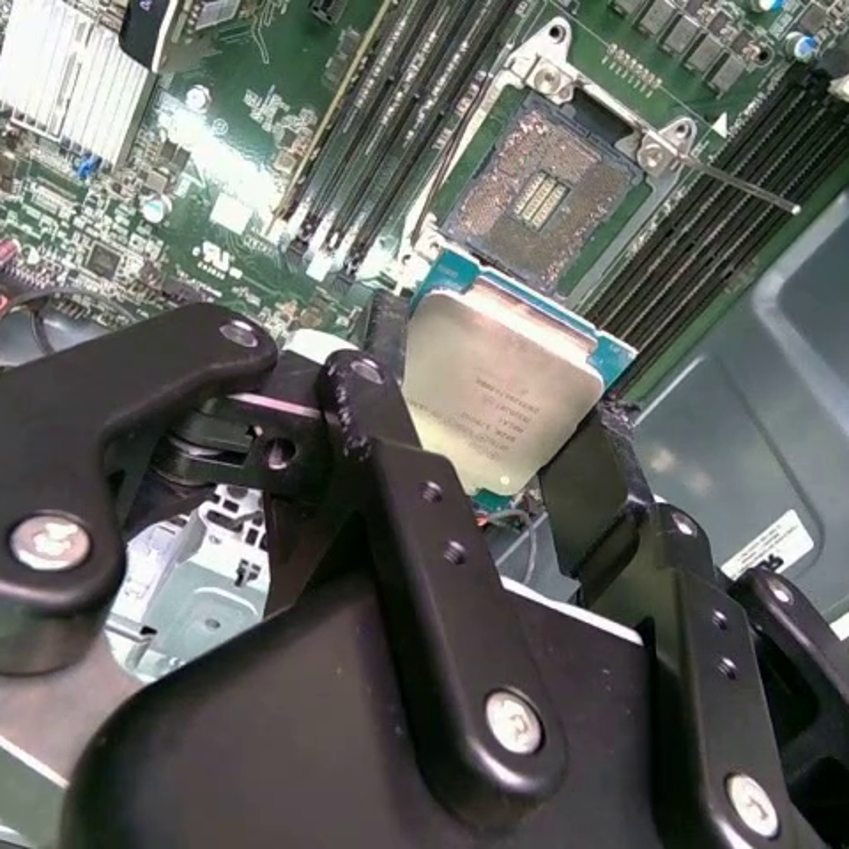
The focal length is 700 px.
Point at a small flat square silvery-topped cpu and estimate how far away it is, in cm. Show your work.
Position in the image: (508, 390)
Edge pixels: (407, 325), (571, 434)
Size in the image = √((571 - 407)² + (434 - 325)²) = 197 px
True size ≈ 4.2 cm
Depth = focal length · true size / size in the image = 700 · 4.2 / 197 = 14.9 cm
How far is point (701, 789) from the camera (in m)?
0.066
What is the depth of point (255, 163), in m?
0.255
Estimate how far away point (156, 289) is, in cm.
28.4
